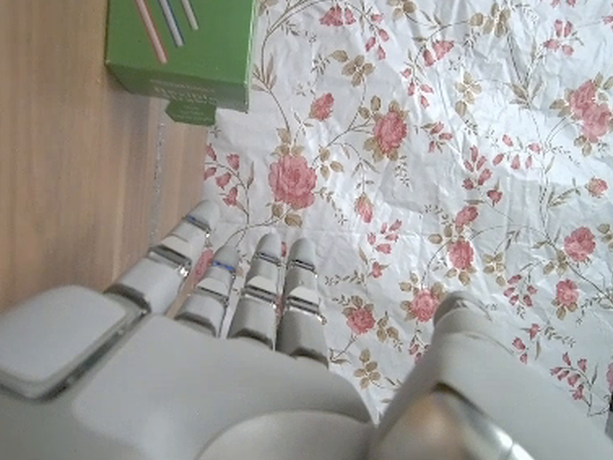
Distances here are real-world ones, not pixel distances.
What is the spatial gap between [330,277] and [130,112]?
0.43 meters

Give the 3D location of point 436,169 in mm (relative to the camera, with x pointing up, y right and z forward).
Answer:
(91, 218, 634)

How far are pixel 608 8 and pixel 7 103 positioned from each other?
2.873 feet

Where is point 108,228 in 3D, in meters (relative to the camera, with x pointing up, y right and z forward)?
(0.000, -0.121, 0.213)

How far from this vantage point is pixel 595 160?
0.68 meters

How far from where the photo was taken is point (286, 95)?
0.59 m

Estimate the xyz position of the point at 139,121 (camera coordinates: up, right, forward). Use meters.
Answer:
(0.069, -0.117, 0.251)

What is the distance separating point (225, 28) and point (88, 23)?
0.07m

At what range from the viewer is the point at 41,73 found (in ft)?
0.45

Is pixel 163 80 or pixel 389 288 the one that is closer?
pixel 163 80

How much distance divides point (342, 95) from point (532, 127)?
1.106 ft

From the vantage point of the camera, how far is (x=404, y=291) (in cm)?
63.4

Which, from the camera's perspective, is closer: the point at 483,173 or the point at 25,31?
the point at 25,31

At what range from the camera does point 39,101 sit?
138 mm

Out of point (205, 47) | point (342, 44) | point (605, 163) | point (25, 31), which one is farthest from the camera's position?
point (605, 163)

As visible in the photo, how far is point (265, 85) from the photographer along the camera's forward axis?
0.58 metres

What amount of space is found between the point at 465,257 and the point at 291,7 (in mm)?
480

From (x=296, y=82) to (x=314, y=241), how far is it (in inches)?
9.31

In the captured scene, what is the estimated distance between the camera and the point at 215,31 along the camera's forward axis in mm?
196

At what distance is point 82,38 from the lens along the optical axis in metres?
0.17

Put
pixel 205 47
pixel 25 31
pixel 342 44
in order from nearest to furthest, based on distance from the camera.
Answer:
pixel 25 31, pixel 205 47, pixel 342 44

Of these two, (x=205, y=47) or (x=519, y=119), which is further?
(x=519, y=119)

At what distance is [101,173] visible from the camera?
0.644 feet
